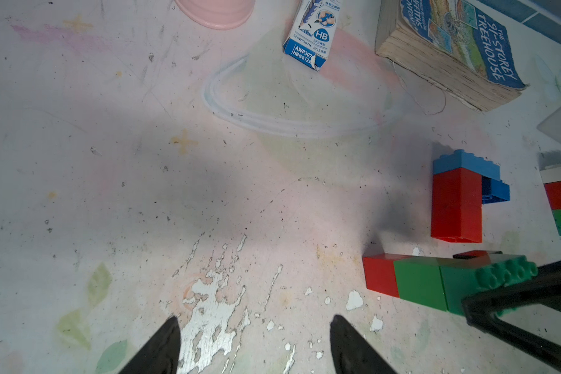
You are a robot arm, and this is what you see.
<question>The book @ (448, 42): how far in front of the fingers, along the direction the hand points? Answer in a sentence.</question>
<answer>Counting only the direction the gripper points, the book @ (448, 42) is ahead of the jaw tips by 10.1 inches.</answer>
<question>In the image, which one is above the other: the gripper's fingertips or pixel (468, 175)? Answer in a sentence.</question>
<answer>In the image, pixel (468, 175) is above the gripper's fingertips.</answer>
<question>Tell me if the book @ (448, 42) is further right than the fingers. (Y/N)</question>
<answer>Y</answer>
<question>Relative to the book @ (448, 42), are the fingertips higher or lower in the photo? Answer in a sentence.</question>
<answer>The fingertips are lower in the photo.</answer>
